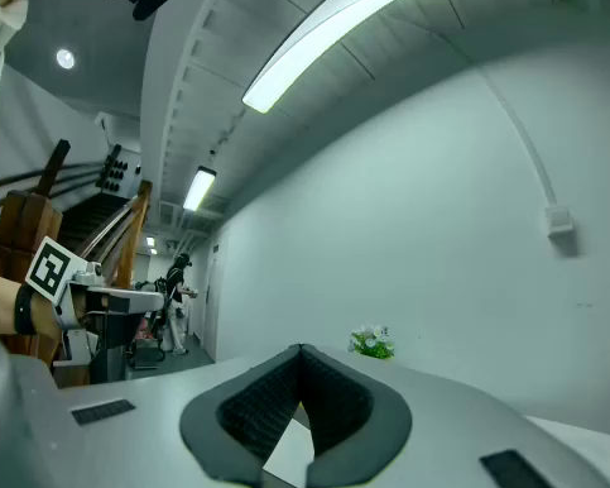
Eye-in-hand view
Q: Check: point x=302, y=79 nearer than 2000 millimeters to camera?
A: yes
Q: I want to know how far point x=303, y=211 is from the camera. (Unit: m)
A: roughly 1.390 meters
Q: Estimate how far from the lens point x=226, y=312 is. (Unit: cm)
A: roughly 223.7 centimeters
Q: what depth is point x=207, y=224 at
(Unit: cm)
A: roughly 381.7 centimeters
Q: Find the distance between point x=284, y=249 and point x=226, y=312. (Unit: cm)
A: roughly 140.5 centimeters
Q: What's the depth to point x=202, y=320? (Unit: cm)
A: roughly 317.1 centimeters
